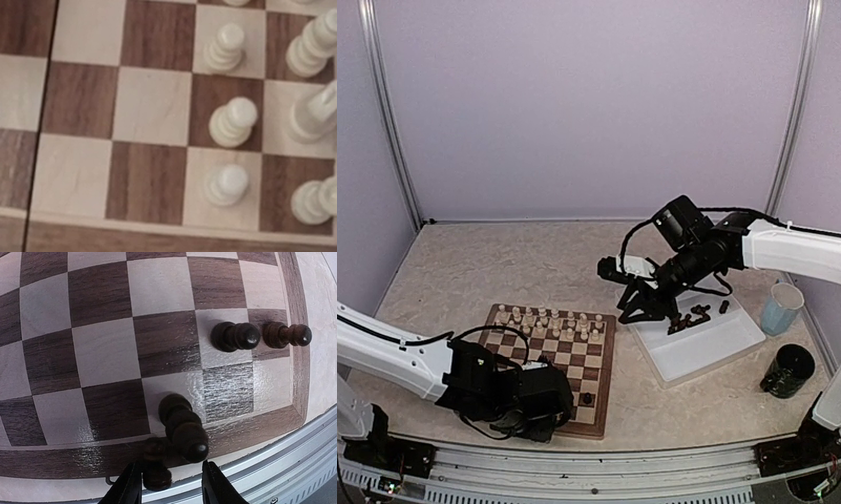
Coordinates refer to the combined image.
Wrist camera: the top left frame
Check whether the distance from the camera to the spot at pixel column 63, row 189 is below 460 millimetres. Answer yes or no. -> Yes.
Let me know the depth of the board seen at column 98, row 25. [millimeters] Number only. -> 238
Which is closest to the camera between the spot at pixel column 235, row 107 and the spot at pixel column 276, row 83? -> spot at pixel column 235, row 107
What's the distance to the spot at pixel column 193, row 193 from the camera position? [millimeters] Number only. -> 226
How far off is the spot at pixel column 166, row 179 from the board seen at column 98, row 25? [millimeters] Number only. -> 69
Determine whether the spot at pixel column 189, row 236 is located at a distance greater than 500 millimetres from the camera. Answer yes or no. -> No.
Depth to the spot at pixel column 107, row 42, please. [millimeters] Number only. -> 236
